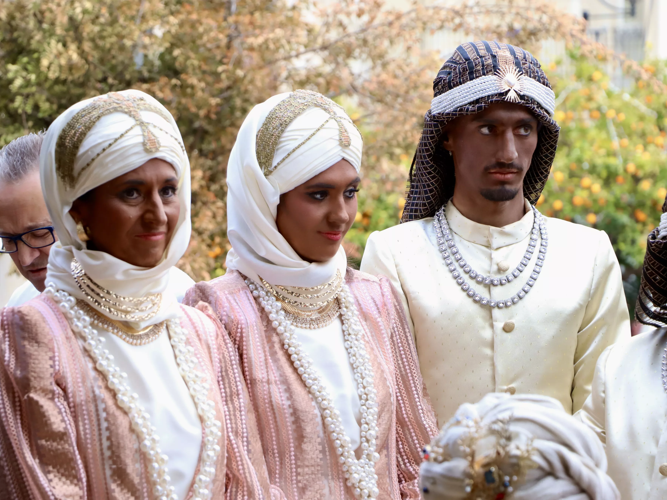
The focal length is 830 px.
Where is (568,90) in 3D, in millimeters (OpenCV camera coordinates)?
(2432, -1652, 8671)

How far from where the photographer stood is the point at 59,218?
7.27 ft

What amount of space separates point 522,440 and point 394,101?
16.2ft

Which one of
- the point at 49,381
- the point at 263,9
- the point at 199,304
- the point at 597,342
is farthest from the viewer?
the point at 263,9

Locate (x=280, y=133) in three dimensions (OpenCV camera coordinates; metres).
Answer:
(-0.17, -0.38, 2.69)

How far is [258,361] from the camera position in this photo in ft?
8.59

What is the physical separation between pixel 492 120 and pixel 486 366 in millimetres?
912

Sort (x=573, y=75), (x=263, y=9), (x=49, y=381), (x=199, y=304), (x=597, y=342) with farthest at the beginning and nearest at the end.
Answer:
(x=573, y=75), (x=263, y=9), (x=597, y=342), (x=199, y=304), (x=49, y=381)

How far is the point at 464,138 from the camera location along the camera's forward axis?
317cm

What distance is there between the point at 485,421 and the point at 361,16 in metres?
4.82

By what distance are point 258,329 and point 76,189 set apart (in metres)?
0.77

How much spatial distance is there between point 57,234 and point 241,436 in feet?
2.61

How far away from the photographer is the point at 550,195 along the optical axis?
7.98m

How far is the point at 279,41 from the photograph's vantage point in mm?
5682

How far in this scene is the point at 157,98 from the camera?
18.0ft

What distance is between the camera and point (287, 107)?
2734 mm

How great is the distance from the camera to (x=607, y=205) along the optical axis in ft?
26.0

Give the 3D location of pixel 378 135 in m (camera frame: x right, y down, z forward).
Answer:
(0.35, -0.90, 6.56)

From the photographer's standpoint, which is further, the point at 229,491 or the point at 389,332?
the point at 389,332

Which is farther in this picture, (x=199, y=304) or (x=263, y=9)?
(x=263, y=9)

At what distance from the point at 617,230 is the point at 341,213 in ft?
19.0

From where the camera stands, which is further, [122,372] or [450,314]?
[450,314]

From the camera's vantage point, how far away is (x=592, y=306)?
3149 mm
